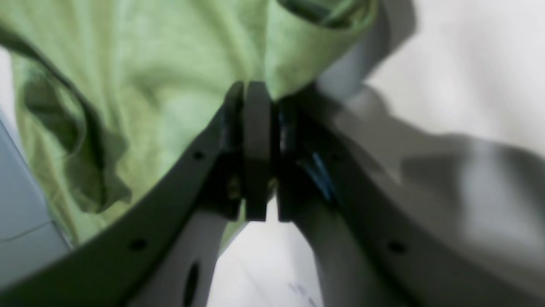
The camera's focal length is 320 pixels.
is pixel (392, 78) further away than 12 centimeters from cam
[A] No
[B] Yes
-> A
Is pixel (477, 1) more distant from the camera than 3 centimeters?
[A] No
[B] Yes
-> B
how far pixel (352, 28) from pixel (320, 109)
[A] 1.9 centimeters
[B] 1.1 centimeters
[C] 0.7 centimeters
[D] 3.2 centimeters
-> D
Pixel (364, 18) is how far from the camera?
[A] 5.3 centimeters
[B] 3.3 centimeters
[C] 2.0 centimeters
[D] 8.6 centimeters
-> D
Need depth of pixel (20, 188) from the camera.
[A] 128.5 centimeters
[B] 65.6 centimeters
[C] 33.5 centimeters
-> B
Distance of pixel (352, 28) from the lens?
[A] 8.7 centimeters
[B] 3.8 centimeters
[C] 5.8 centimeters
-> A
Is the distance from the camera to pixel (320, 109) greater than the distance to pixel (541, 109)?
[A] No
[B] Yes
-> B
